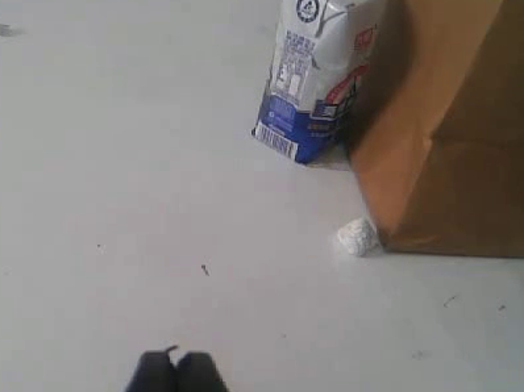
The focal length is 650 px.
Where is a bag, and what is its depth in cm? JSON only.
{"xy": [473, 136], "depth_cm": 29.2}
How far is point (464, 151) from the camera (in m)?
0.297
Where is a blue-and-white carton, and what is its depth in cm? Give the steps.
Location: (329, 21)
Edges: (273, 58), (363, 77)
Size in the image = √((363 − 273)² + (77 − 58)²) = 92 px
Actual size ≈ 5.0 cm
Depth = focal length × actual size / size in the image = 650 × 5.0 / 92 = 35.3 cm
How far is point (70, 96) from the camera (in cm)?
43.3
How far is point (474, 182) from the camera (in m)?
0.309
